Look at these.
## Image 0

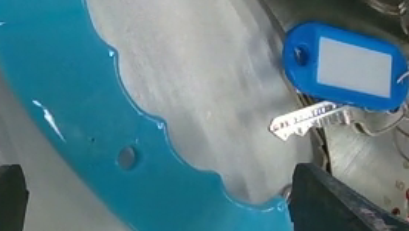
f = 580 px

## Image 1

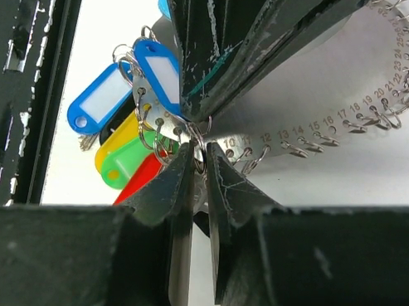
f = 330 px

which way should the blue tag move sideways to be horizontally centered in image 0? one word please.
left
